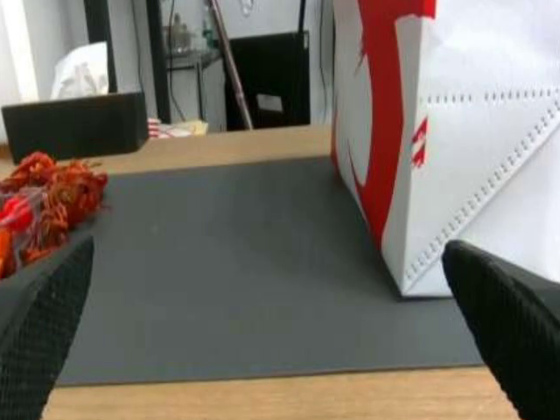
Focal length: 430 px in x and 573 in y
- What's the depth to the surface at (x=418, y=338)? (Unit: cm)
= 25.4
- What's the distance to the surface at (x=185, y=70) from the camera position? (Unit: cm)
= 181.3
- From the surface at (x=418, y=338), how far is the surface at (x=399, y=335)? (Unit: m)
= 0.010
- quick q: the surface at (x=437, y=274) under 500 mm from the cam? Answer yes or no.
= Yes
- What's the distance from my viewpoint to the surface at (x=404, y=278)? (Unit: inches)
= 11.1
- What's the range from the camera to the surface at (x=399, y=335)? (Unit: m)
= 0.258
